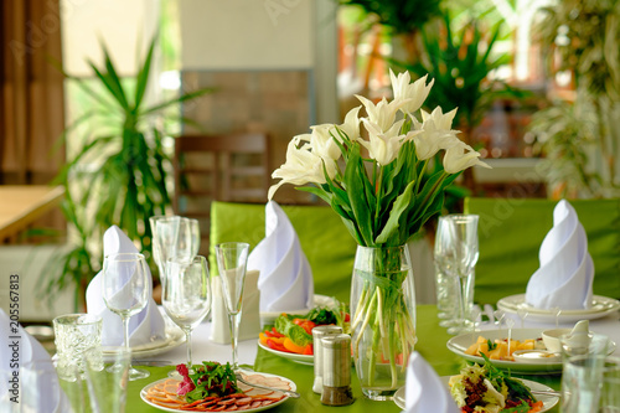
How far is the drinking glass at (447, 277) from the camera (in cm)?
255.1
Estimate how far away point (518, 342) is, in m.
2.208
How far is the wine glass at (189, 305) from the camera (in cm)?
209.8
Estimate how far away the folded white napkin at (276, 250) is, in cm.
260.8
